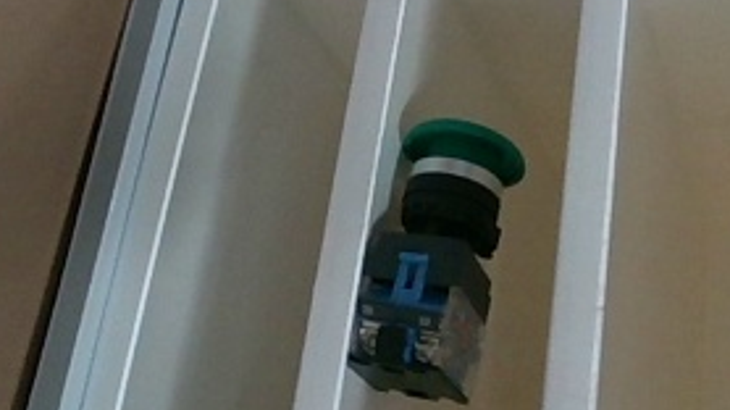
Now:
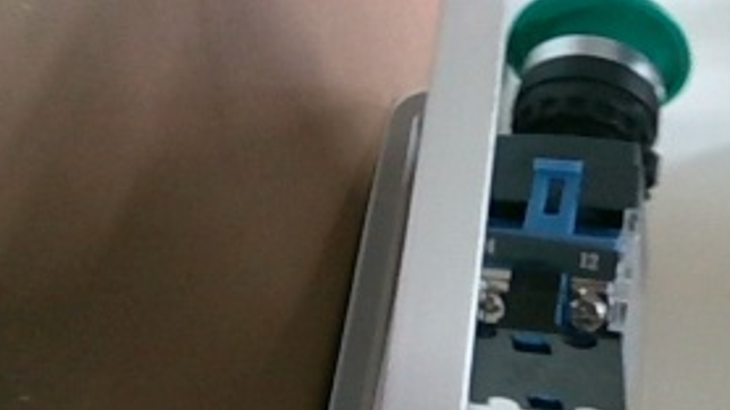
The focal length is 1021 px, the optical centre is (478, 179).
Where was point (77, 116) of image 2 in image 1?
out of view
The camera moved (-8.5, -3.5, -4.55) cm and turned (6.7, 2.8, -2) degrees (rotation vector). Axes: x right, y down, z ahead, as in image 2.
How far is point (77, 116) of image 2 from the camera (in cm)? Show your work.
Same point in image 1: out of view, so can't triangulate
Depth ≈ 20.7 cm
